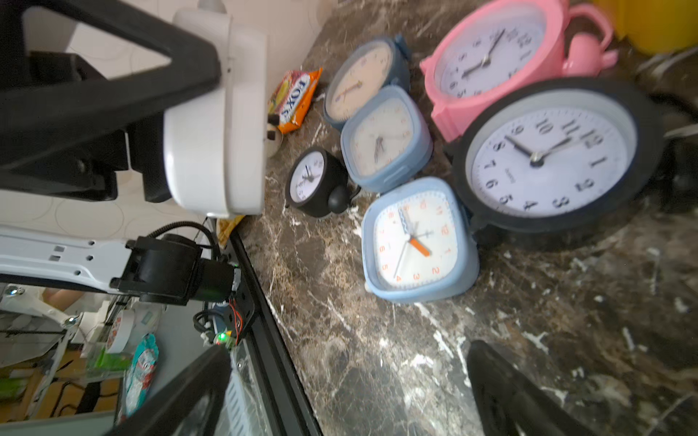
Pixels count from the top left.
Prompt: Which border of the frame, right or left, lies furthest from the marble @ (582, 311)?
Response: left

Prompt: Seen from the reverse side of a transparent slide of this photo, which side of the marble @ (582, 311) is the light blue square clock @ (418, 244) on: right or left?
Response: right

